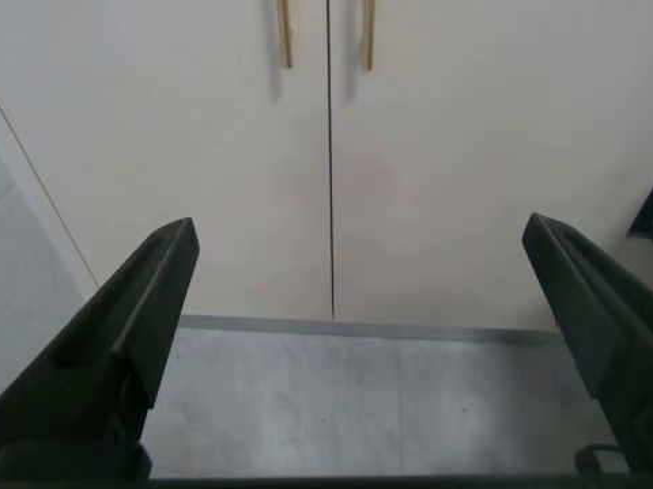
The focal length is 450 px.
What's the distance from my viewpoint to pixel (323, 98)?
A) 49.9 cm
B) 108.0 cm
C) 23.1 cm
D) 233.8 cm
A) 49.9 cm
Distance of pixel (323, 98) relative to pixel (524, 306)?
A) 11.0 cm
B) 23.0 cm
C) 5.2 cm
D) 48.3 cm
D) 48.3 cm
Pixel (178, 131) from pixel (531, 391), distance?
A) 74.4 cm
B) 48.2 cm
A) 74.4 cm
